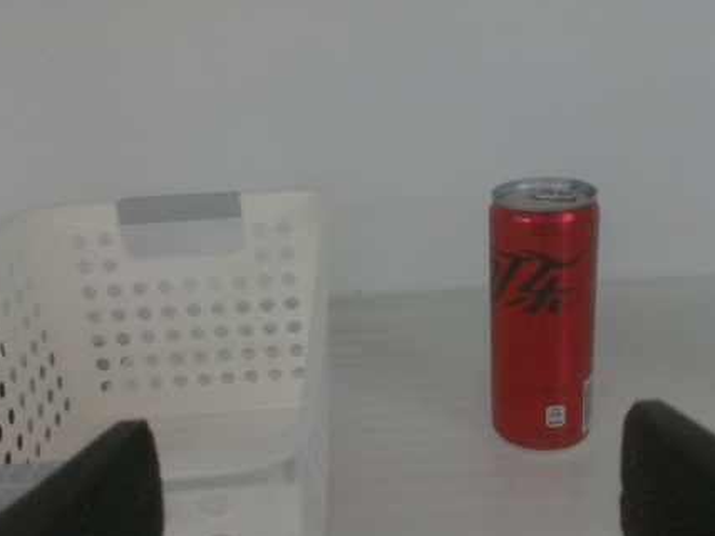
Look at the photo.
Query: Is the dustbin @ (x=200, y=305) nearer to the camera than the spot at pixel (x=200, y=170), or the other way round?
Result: dustbin @ (x=200, y=305)
